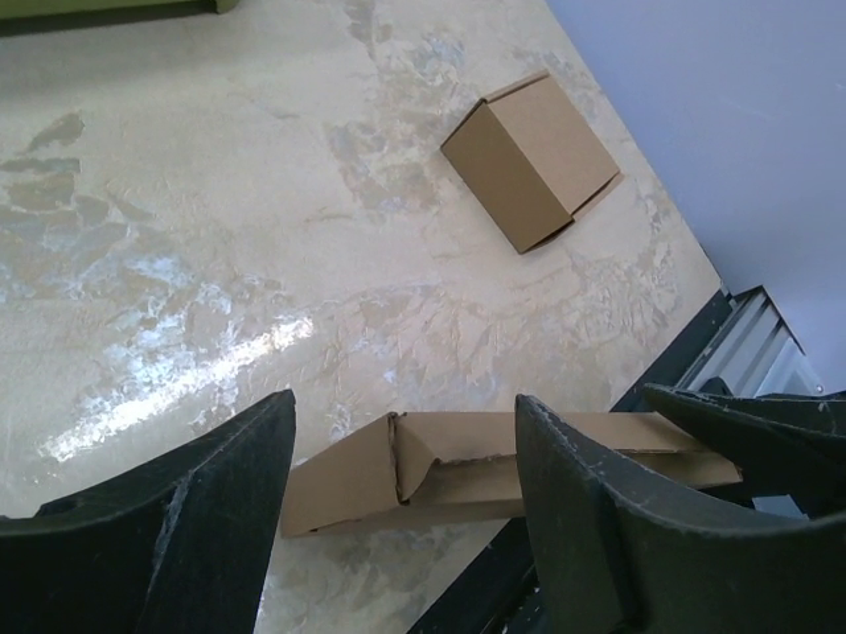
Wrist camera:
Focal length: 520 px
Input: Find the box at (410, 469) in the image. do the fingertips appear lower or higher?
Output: In the image, the fingertips appear higher than the box at (410, 469).
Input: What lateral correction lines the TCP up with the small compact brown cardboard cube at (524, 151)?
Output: 3.1 inches right or so.
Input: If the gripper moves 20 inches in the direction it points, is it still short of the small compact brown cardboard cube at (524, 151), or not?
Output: no
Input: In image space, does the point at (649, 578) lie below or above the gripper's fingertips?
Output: In the image, the point at (649, 578) is below the gripper's fingertips.
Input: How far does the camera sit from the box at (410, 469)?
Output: 6.5 inches or so.
